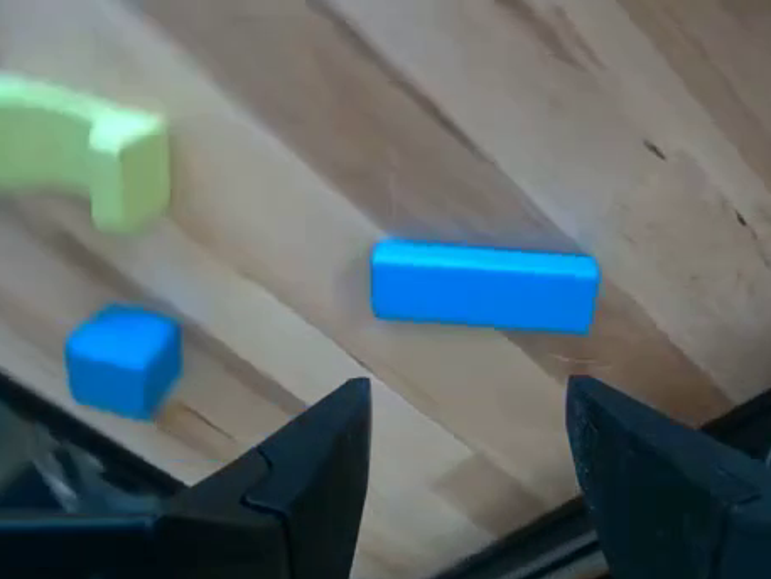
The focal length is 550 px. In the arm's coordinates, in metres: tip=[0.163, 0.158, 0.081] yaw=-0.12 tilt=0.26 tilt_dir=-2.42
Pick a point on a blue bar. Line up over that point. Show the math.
Blue bar: pixel (485, 282)
Spot straight below the gripper: (503, 214)
Offset right in the image ≈ -0.003 m
Offset up in the image ≈ -0.016 m
Image right, in the arm's axes = (cos(yaw), sin(yaw)) = (cos(-0.12), sin(-0.12)) = (0.993, -0.120)
Image up, in the arm's axes = (-sin(yaw), cos(yaw)) = (0.120, 0.993)
Move = offset right × image right + offset up × image up = -0.003 × (0.993, -0.120) + (-0.016) × (0.120, 0.993) = (-0.005, -0.016) m
Target = tip + move = (0.163, 0.158) + (-0.005, -0.016) = (0.158, 0.142) m
Distance to move = √((-0.005)² + (-0.016)²) = 0.017 m
Lined up before the move (within 0.02 m)? 0.017 < 0.02, so yes
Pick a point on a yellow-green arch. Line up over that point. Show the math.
Yellow-green arch: pixel (48, 144)
Spot straight below the gripper: (503, 214)
Offset right in the image ≈ -0.146 m
Offset up in the image ≈ 0.027 m
Image right, in the arm's axes = (cos(yaw), sin(yaw)) = (cos(-0.12), sin(-0.12)) = (0.993, -0.120)
Image up, in the arm's axes = (-sin(yaw), cos(yaw)) = (0.120, 0.993)
Move = offset right × image right + offset up × image up = -0.146 × (0.993, -0.120) + 0.027 × (0.120, 0.993) = (-0.142, 0.044) m
Target = tip + move = (0.163, 0.158) + (-0.142, 0.044) = (0.021, 0.202) m
Distance to move = √((-0.142)² + 0.044²) = 0.149 m
Lined up before the move (within 0.02 m)? 0.149 ≥ 0.02, so no
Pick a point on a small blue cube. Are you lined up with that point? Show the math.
Small blue cube: pixel (122, 358)
Spot straight below the gripper: (503, 214)
Offset right in the image ≈ -0.136 m
Offset up in the image ≈ -0.051 m
Image right, in the arm's axes = (cos(yaw), sin(yaw)) = (cos(-0.12), sin(-0.12)) = (0.993, -0.120)
Image up, in the arm's axes = (-sin(yaw), cos(yaw)) = (0.120, 0.993)
Move = offset right × image right + offset up × image up = -0.136 × (0.993, -0.120) + (-0.051) × (0.120, 0.993) = (-0.141, -0.034) m
Target = tip + move = (0.163, 0.158) + (-0.141, -0.034) = (0.022, 0.124) m
Distance to move = √((-0.141)² + (-0.034)²) = 0.145 m
Lined up (within 0.02 m)? 0.145 ≥ 0.02, so no
